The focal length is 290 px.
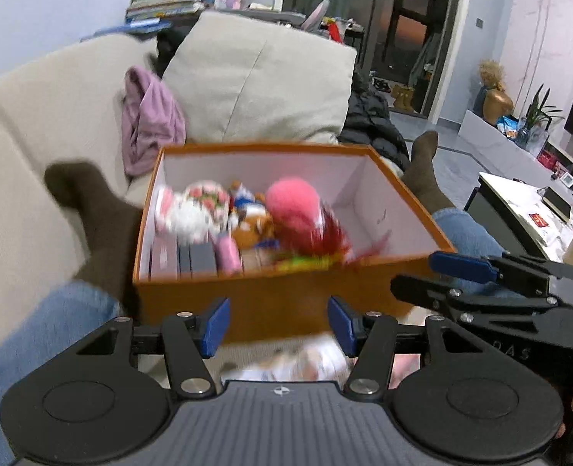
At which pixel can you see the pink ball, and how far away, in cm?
[293,204], 36.1 cm

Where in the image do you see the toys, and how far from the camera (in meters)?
(248, 223), 0.329 meters

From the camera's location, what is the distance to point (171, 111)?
48.3cm

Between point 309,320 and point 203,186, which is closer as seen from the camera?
point 309,320

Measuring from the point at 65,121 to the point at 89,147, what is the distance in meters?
0.065

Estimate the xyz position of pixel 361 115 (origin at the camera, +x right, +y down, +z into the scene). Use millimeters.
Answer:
(200, -309, 703)

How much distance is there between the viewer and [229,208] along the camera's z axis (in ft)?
1.197

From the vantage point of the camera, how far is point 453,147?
2175 millimetres

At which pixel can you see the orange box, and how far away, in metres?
[279, 304], 0.240 metres

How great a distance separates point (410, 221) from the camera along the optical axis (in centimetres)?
33.1

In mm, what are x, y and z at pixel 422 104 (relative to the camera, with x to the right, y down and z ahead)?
(1507, -1412, 2720)

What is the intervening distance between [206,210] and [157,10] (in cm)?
108.0

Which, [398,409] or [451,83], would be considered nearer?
[398,409]

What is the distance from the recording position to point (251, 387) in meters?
0.061

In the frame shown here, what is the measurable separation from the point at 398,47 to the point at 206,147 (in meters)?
3.846

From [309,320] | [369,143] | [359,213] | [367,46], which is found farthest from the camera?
[367,46]

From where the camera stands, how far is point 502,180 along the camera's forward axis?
0.798 meters

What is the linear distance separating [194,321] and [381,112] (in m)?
0.794

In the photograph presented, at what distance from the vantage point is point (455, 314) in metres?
0.138

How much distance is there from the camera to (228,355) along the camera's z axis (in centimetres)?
27.1
